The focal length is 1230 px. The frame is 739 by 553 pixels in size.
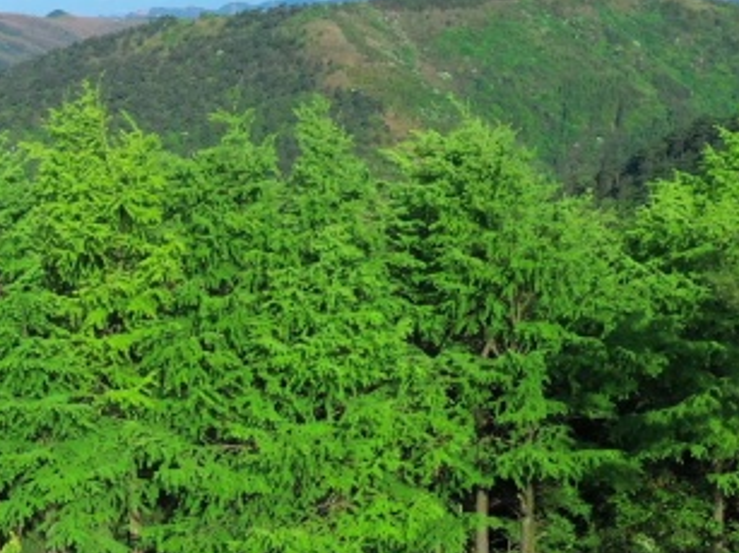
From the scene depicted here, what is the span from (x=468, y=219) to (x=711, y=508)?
305 inches

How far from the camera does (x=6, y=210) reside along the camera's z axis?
20571 millimetres

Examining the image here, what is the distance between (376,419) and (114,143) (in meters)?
6.73

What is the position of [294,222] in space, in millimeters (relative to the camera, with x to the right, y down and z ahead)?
(-1213, -875, 20009)

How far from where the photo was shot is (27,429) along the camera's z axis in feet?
63.1

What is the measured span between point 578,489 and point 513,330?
5461 mm

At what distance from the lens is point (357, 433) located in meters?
19.8

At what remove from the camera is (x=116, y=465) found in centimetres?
1902

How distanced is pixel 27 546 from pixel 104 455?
4.84 m

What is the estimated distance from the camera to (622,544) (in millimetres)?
23617

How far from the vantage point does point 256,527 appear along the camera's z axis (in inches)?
771

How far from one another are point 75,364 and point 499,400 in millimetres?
7105

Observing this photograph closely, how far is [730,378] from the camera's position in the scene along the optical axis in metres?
21.7

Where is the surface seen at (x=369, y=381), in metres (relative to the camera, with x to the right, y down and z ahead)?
(-0.01, 1.66, 19.57)

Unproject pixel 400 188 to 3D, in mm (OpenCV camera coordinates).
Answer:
(526, -1529, 21878)

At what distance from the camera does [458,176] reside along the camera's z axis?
836 inches

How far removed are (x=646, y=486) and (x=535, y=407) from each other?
14.9 ft

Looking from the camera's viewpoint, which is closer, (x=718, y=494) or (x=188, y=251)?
(x=188, y=251)

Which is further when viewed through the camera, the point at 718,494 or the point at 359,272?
the point at 718,494

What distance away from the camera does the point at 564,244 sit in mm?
21692
